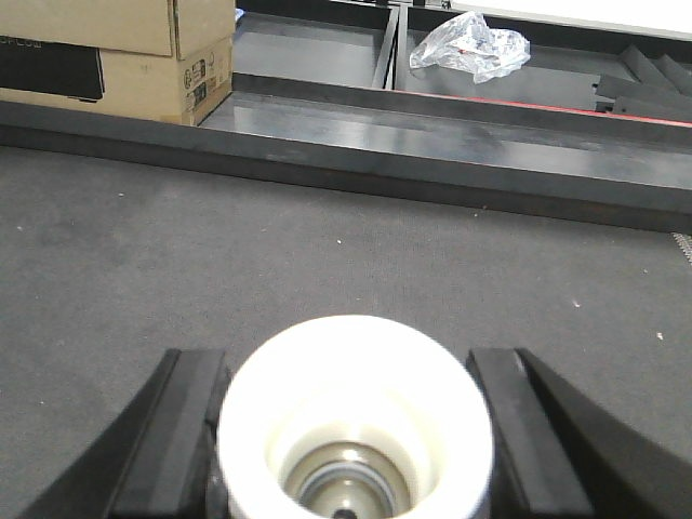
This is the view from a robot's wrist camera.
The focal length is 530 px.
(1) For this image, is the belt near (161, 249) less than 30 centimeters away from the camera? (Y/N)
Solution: N
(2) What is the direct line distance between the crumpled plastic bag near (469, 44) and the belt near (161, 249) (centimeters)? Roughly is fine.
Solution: 110
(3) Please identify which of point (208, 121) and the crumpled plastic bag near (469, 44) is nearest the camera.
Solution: point (208, 121)
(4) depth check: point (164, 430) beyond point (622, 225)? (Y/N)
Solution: N
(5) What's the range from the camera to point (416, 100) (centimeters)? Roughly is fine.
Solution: 101
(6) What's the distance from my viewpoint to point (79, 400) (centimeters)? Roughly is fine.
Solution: 52
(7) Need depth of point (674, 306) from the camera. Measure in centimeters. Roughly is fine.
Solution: 69
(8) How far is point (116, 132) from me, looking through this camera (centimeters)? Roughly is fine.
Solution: 80
